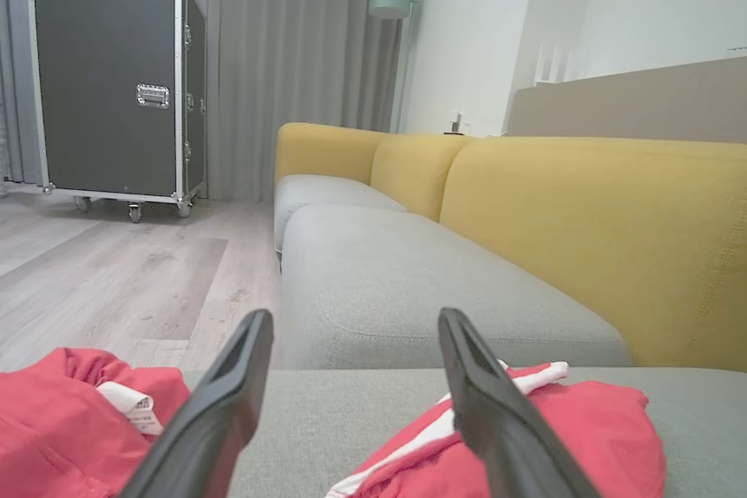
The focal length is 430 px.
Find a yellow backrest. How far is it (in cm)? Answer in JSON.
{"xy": [689, 233], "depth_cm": 69.1}
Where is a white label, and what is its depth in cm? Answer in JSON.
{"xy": [127, 398], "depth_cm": 26.5}
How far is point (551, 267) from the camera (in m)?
1.012
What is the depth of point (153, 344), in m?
1.165
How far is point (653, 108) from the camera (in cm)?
112.1
